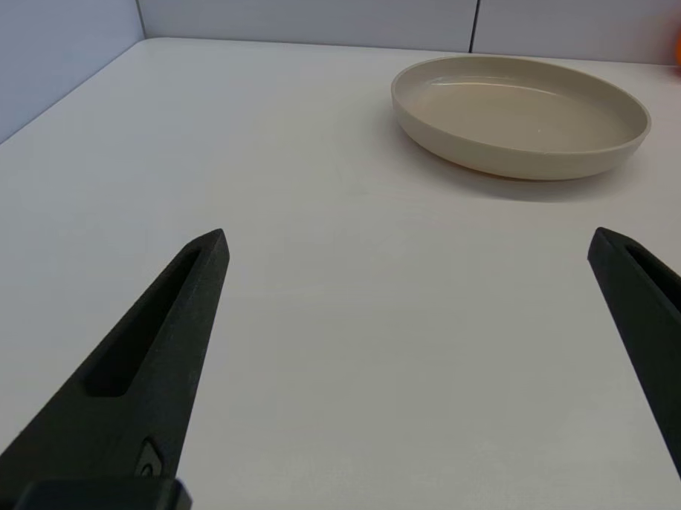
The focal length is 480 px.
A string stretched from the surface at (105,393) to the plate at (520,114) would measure 42.9 cm.
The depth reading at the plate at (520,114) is 42.7 cm.
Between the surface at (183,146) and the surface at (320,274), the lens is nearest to the surface at (320,274).
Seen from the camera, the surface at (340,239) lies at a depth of 29.4 cm.
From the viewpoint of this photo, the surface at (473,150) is 32.9 cm away.
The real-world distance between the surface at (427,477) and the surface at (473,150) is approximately 22.6 cm.
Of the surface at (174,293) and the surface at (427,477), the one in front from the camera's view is the surface at (174,293).
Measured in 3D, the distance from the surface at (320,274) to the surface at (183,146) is 18.7 cm.
